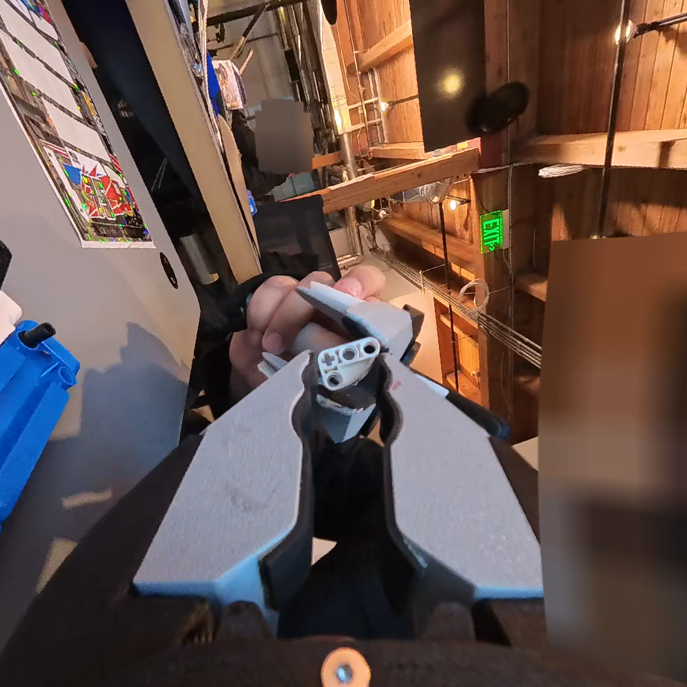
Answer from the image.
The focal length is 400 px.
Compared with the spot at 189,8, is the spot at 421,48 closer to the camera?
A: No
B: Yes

A

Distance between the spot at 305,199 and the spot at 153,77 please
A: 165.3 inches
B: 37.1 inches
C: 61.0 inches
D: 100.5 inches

B

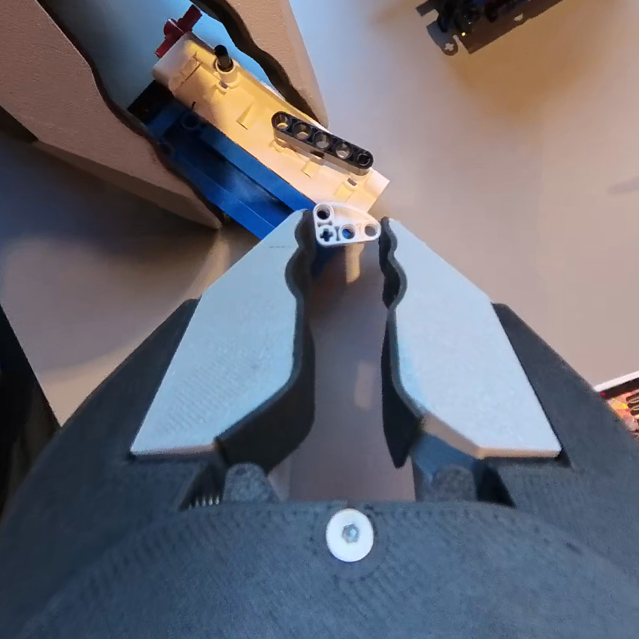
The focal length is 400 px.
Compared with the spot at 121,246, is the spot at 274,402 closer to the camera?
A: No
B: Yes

B

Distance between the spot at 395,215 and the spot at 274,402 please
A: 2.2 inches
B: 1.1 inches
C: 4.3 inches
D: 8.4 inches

C

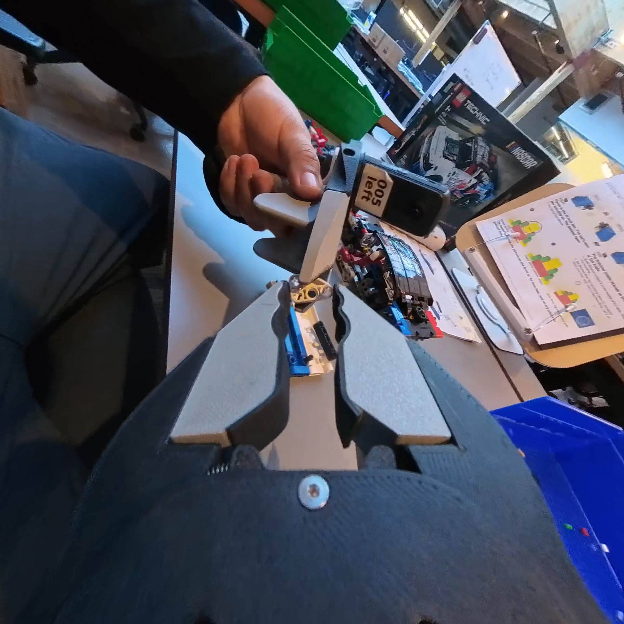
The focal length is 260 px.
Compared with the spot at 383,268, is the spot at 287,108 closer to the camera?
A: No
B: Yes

B

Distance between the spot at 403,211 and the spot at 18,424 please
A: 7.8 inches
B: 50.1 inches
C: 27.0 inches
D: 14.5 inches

D

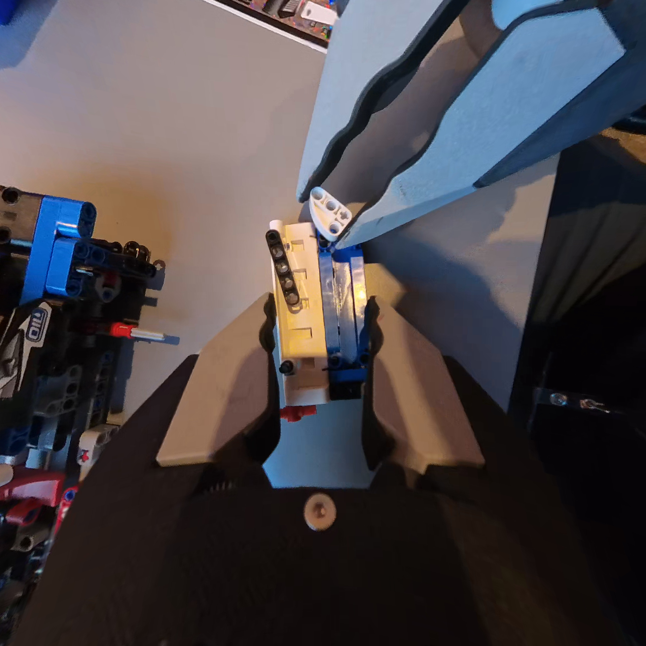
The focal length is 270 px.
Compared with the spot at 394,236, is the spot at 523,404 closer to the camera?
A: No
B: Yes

A

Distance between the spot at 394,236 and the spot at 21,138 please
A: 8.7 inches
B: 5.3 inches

A

